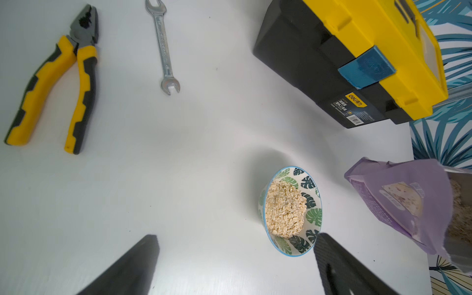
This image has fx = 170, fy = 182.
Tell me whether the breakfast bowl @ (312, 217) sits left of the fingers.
Nope.
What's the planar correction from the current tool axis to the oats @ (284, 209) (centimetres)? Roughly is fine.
The sideways and vertical offset from the gripper's axis to the oats @ (284, 209) is 8 cm right and 11 cm down.
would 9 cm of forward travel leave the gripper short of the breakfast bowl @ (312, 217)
Yep.
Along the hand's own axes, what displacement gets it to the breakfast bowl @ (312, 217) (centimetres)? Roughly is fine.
You'd move 13 cm right, 13 cm down and 13 cm forward.
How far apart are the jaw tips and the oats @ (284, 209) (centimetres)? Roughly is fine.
About 19 cm from the oats @ (284, 209).
